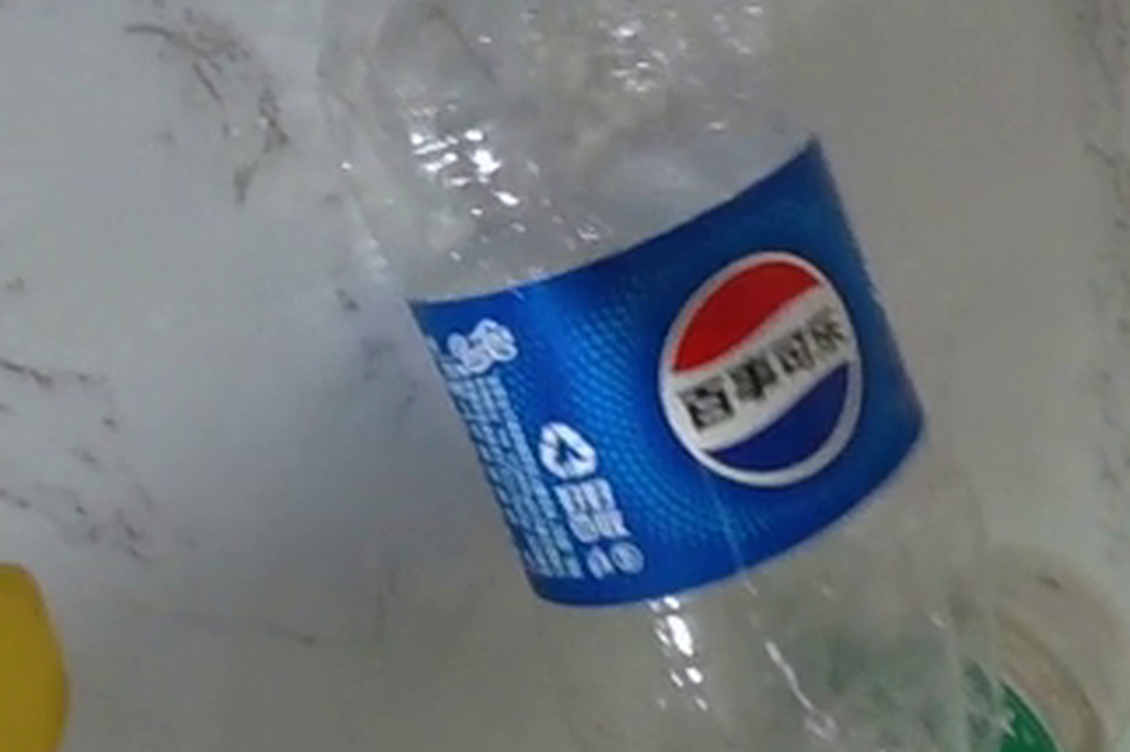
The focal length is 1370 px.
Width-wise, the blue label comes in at 52 millimeters.
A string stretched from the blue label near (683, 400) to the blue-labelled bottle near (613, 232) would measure 20 millimeters.
